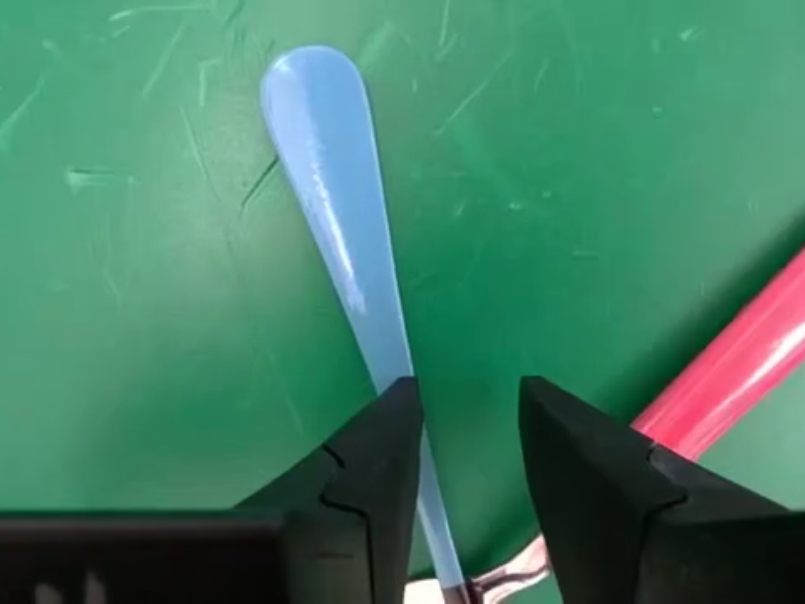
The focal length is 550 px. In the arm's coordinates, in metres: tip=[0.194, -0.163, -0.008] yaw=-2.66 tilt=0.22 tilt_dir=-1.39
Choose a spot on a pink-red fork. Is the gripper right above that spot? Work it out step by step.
Pink-red fork: at (789, 319)
Going straight down, the gripper lands at: (466, 402)
Error right in the image ≈ 0.062 m
Error up in the image ≈ 0.017 m
Image right, in the arm's axes = (cos(yaw), sin(yaw)) = (cos(-2.66), sin(-2.66)) = (-0.886, -0.463)
Image up, in the arm's axes = (-sin(yaw), cos(yaw)) = (0.463, -0.886)
Move = error right · image right + error up · image up = 0.062 · (-0.886, -0.463) + 0.017 · (0.463, -0.886) = (-0.047, -0.044) m
Goal = tip + move = (0.194, -0.163) + (-0.047, -0.044) = (0.147, -0.207) m
Distance to move = √((-0.047)² + (-0.044)²) = 0.064 m
Lined up (within 0.02 m)? 0.064 ≥ 0.02, so no
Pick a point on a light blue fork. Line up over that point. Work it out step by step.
Light blue fork: at (344, 252)
Going straight down, the gripper lands at: (466, 402)
Error right in the image ≈ -0.024 m
Error up in the image ≈ 0.030 m
Image right, in the arm's axes = (cos(yaw), sin(yaw)) = (cos(-2.66), sin(-2.66)) = (-0.886, -0.463)
Image up, in the arm's axes = (-sin(yaw), cos(yaw)) = (0.463, -0.886)
Move = error right · image right + error up · image up = -0.024 · (-0.886, -0.463) + 0.030 · (0.463, -0.886) = (0.035, -0.015) m
Goal = tip + move = (0.194, -0.163) + (0.035, -0.015) = (0.229, -0.178) m
Distance to move = √(0.035² + (-0.015)²) = 0.038 m
Lined up before moving (within 0.02 m)? 0.038 ≥ 0.02, so no
